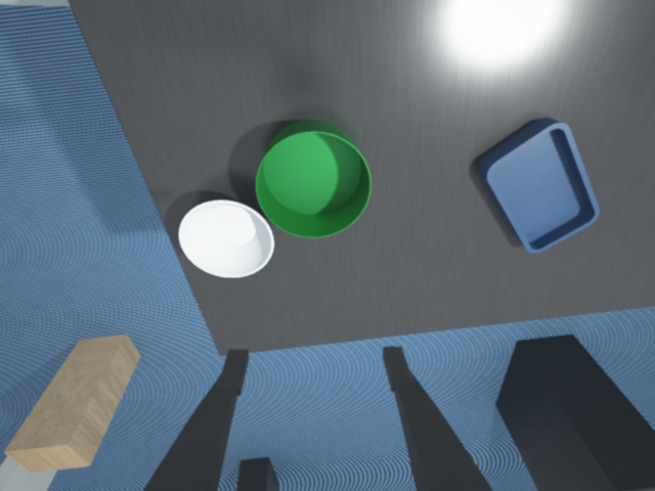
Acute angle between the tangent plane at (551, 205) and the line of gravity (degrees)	90
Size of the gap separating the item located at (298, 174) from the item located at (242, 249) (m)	0.011
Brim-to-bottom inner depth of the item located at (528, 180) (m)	0.017
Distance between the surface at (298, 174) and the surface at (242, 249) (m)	0.123
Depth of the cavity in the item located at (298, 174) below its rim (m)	0.047
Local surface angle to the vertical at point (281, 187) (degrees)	90
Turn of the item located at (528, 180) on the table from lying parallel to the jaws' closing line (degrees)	51
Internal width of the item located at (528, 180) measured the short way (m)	0.082
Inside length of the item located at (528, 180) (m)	0.148
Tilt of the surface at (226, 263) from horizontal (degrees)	57
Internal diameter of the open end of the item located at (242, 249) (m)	0.101
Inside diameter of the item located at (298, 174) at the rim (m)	0.114
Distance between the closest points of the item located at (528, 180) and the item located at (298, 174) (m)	0.137
